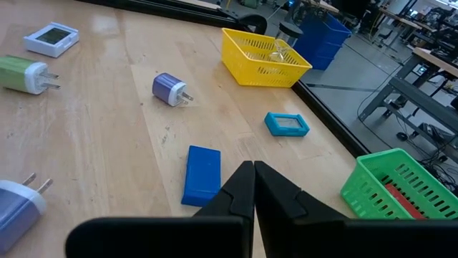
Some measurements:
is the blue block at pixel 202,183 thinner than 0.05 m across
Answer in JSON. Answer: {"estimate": true}
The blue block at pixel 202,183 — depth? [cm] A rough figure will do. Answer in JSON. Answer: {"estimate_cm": 22}
